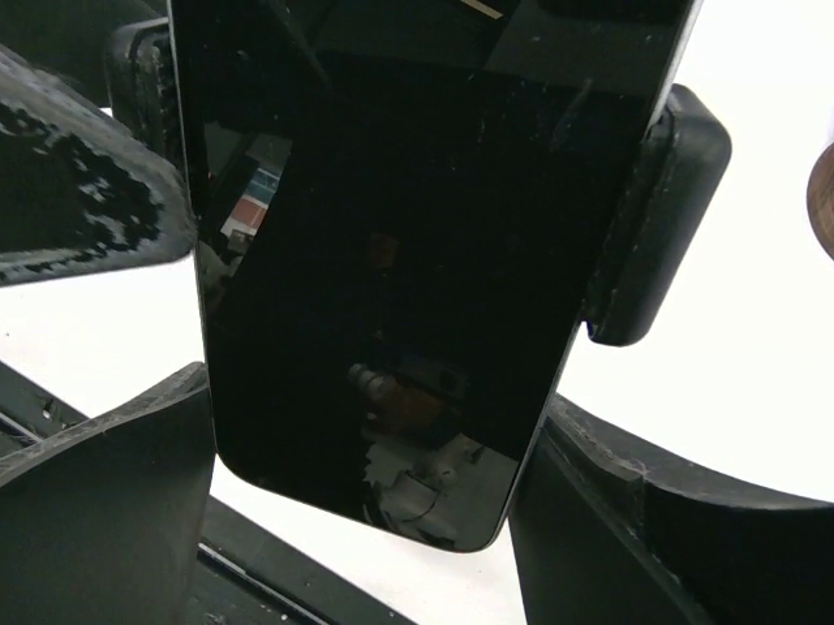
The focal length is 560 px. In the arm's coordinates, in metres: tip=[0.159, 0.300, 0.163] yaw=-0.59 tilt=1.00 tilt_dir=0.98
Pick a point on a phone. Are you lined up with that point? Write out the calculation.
Phone: at (415, 130)
Spot straight below the gripper: (357, 378)
Offset right in the image ≈ 0.008 m
Offset up in the image ≈ 0.033 m
Image right, in the arm's axes = (cos(yaw), sin(yaw)) = (cos(-0.59), sin(-0.59)) = (0.831, -0.556)
Image up, in the arm's axes = (-sin(yaw), cos(yaw)) = (0.556, 0.831)
Move = offset right × image right + offset up × image up = 0.008 × (0.831, -0.556) + 0.033 × (0.556, 0.831) = (0.025, 0.023) m
Target = tip + move = (0.159, 0.300) + (0.025, 0.023) = (0.184, 0.323) m
Distance to move = √(0.025² + 0.023²) = 0.034 m
Lined up (within 0.02 m)? 0.034 ≥ 0.02, so no
